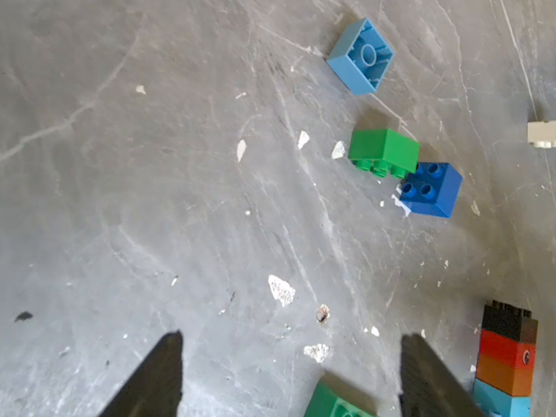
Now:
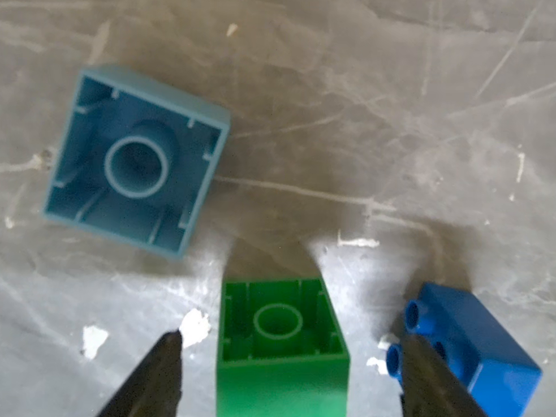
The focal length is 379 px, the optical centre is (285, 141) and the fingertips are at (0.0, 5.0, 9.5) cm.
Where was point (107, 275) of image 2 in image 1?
[317, 109]
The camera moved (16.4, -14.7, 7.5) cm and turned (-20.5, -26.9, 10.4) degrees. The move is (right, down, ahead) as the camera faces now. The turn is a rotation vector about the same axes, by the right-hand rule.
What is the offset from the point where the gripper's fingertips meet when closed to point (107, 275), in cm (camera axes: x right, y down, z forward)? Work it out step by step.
Same point in image 1: (317, 109)
Lens distortion: small
Without the rotation = (317, 109) rotated by (20.5, 26.9, -10.4) degrees = (513, -87)
Parallax in x = 513 - 107 = 406 px
Pixels from centre = 513 - 285 = 228 px
Depth = (focal length · move right - pixels from centre · move ahead) / parallax = (379 · 16.4 - 228 · 7.5) / 406 = (6215.6 - 1710) / 406 = 4505.6 / 406 = 11.1 cm
Right of the camera ≈ -5.2 cm
Down from the camera ≈ 3.7 cm
Offset = (right, down, depth) - fingertips = (-5.2, 3.7, 11.1) - (0.0, 5.0, 9.5) = (-5.2, -1.3, 1.6) cm
Would the fingertips close on that exact spot? no
